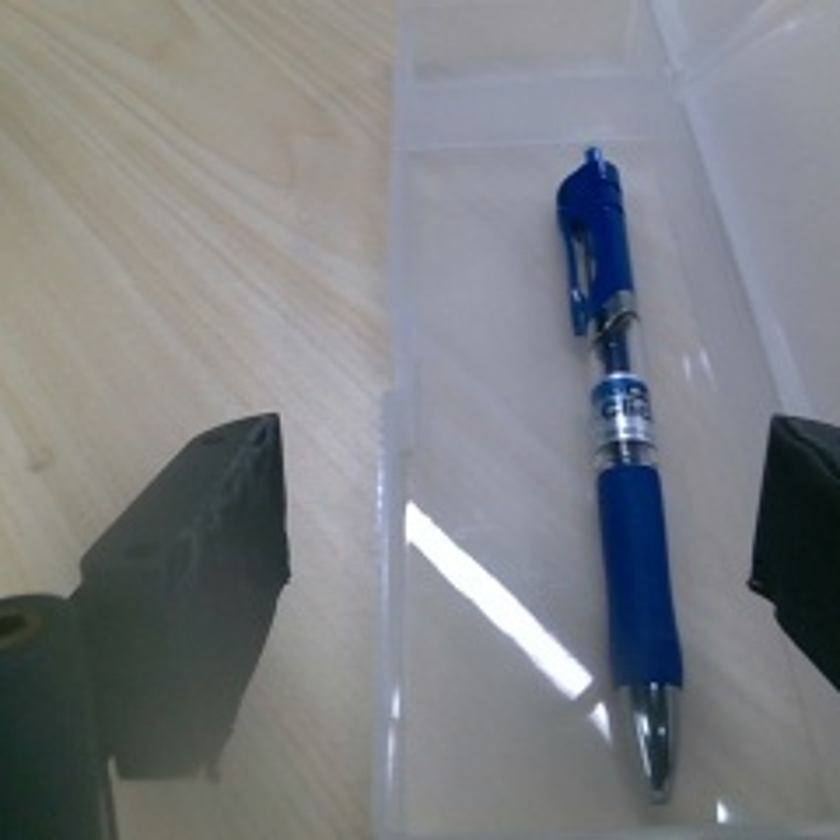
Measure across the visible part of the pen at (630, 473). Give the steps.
Physical span ≈ 1.1 cm
Edges: (595, 478), (654, 471)
Apparent span = √((654 - 595)² + (478 - 471)²) = 59 px
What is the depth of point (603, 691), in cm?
12.9
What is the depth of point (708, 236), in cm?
18.8
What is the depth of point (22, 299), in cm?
18.4
